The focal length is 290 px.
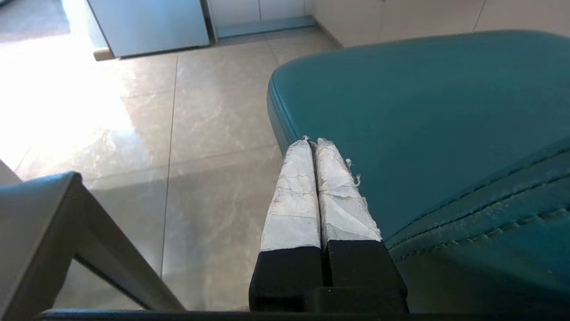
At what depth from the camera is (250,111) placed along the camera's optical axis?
140.8cm

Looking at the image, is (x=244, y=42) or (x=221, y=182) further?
(x=244, y=42)

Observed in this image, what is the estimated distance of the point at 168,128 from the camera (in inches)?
51.71

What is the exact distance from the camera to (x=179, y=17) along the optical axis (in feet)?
5.708

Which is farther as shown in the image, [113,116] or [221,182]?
[113,116]

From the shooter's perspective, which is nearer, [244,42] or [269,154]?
[269,154]

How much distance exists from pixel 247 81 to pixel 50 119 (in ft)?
3.203

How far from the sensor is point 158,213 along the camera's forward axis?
96.2 cm

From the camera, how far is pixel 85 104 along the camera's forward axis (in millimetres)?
1463

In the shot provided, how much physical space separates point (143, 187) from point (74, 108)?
2.497ft

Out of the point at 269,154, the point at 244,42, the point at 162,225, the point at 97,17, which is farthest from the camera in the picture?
the point at 244,42

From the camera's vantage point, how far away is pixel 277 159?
1143 mm

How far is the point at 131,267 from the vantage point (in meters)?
0.401

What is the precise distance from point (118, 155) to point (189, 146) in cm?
28.7

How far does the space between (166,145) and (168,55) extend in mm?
976

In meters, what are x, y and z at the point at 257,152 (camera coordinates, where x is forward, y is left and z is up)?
(1.186, 0.121, 0.049)

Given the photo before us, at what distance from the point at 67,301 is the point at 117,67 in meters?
1.482

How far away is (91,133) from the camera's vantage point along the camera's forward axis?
1.283 meters

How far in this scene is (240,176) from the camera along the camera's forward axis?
1.087 m

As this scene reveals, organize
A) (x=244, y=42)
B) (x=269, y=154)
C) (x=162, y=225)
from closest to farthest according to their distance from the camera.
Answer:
1. (x=162, y=225)
2. (x=269, y=154)
3. (x=244, y=42)

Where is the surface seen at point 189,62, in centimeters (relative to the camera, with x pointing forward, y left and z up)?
(182.5, 62.4, 64.9)

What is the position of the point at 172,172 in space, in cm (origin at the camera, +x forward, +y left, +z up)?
(110.6, 44.2, -2.9)

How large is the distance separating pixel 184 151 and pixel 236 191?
1.088 ft
